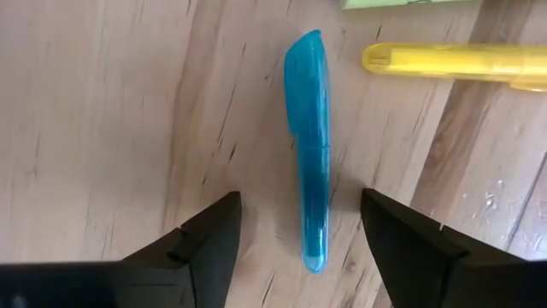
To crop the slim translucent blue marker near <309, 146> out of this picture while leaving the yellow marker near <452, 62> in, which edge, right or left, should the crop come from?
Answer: Left.
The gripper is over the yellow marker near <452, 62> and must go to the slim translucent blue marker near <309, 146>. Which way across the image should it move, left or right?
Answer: Left.
